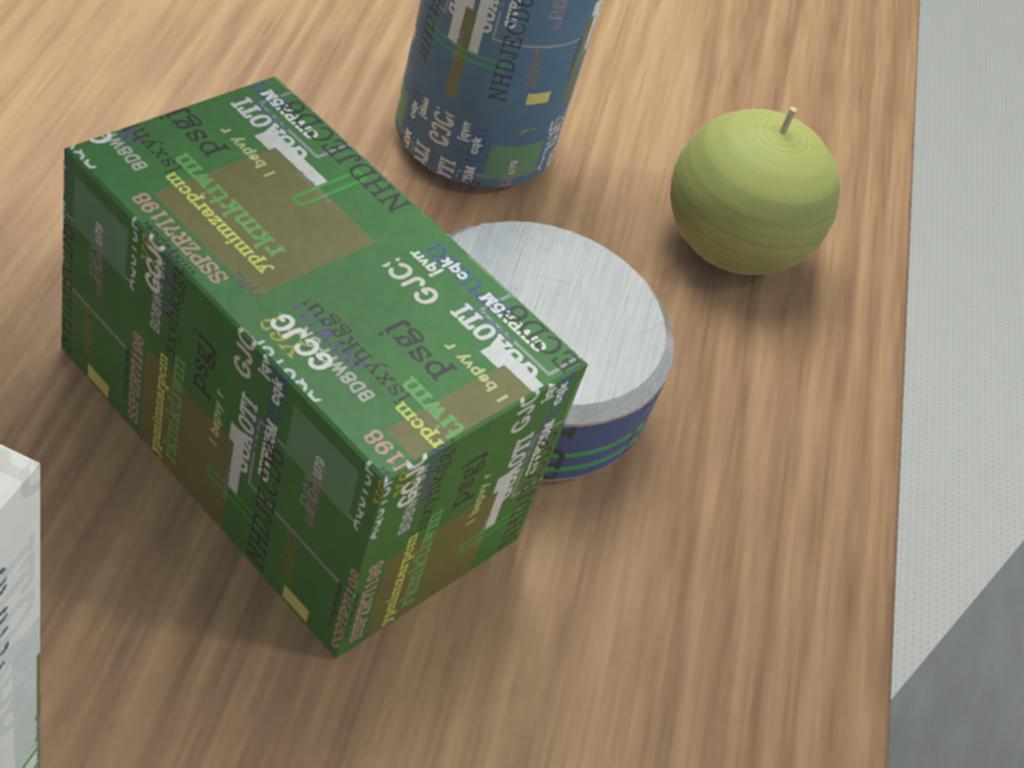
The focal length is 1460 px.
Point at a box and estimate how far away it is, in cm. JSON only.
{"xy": [308, 354], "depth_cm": 35.1}
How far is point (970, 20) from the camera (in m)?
2.595
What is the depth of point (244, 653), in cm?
38.3
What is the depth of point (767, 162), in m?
0.493
